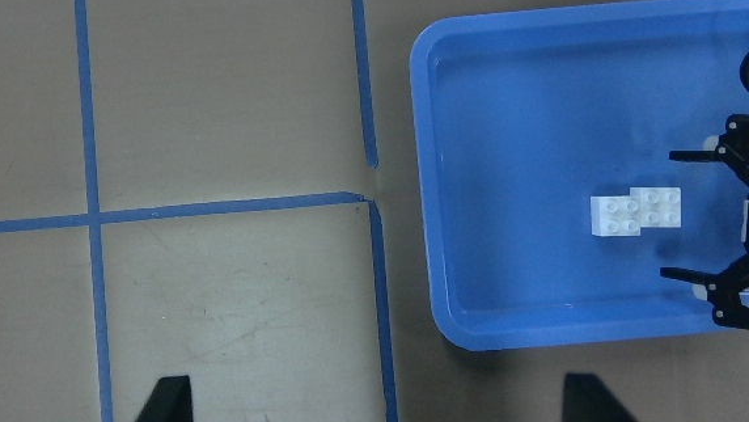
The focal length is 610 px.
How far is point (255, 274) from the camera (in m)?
0.519
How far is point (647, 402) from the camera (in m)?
0.505
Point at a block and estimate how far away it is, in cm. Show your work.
Location: (613, 214)
Endpoints: (615, 197), (615, 235)
Apparent span = 235 − 197 = 38 px
True span ≈ 3.1 cm
Depth = focal length × true span / apparent span = 610 × 3.1 / 38 = 49.8 cm
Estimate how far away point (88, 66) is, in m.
0.529
